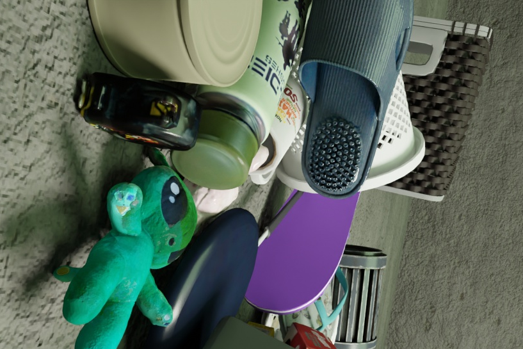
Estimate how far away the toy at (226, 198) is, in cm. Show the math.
Edge pixels: (192, 195), (268, 156)
Real size ~ 8.0 cm
Apparent size = sqrt((268 - 192)**2 + (195 - 156)**2) = 85 px
Focal length ~ 590 px
Distance from the camera = focal length * real size / apparent size = 590 * 8.0 / 85 = 55.5 cm
